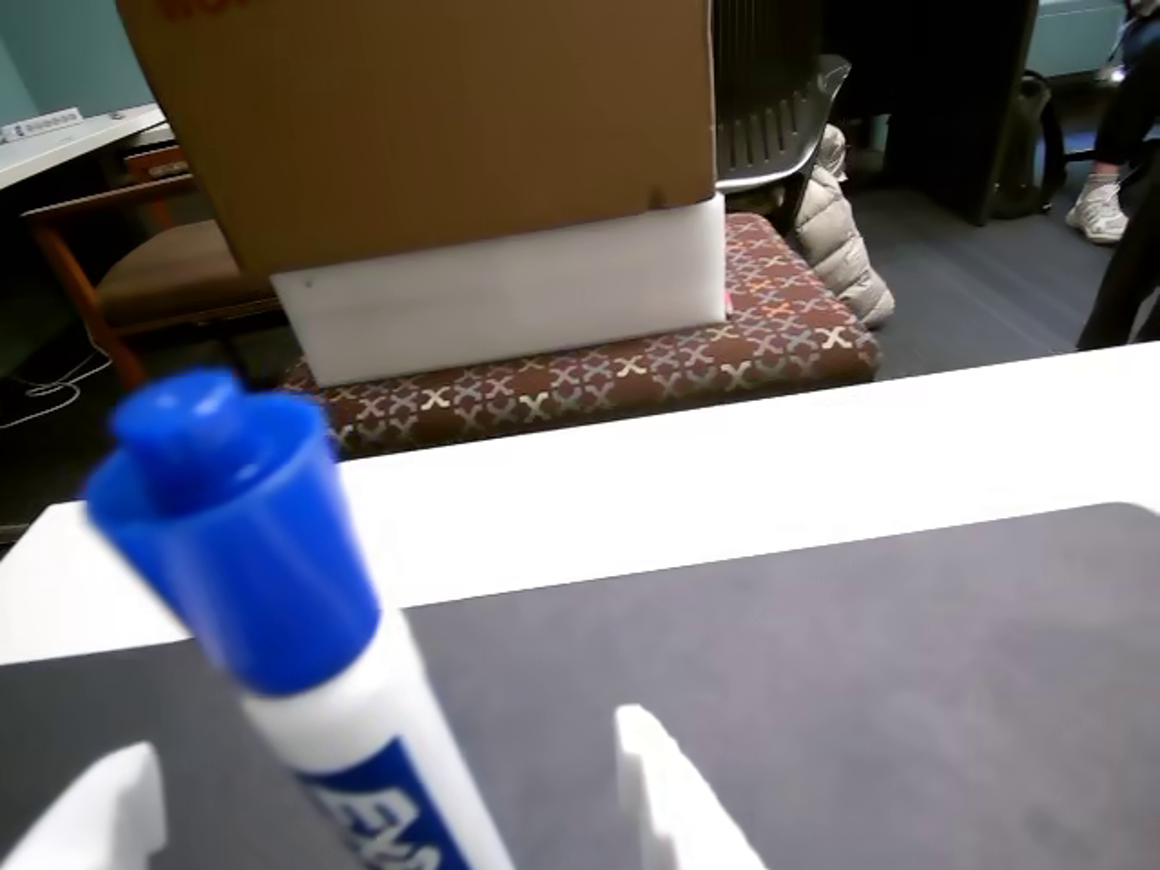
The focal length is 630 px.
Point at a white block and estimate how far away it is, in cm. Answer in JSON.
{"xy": [582, 285], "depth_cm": 56.2}
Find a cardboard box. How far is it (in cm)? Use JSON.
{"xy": [348, 127], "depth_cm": 47.8}
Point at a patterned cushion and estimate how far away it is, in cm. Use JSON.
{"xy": [791, 339], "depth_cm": 55.5}
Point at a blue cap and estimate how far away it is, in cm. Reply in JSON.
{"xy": [220, 497], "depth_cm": 4.9}
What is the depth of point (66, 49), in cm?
206.3
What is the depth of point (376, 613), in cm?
6.3
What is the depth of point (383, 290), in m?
0.558
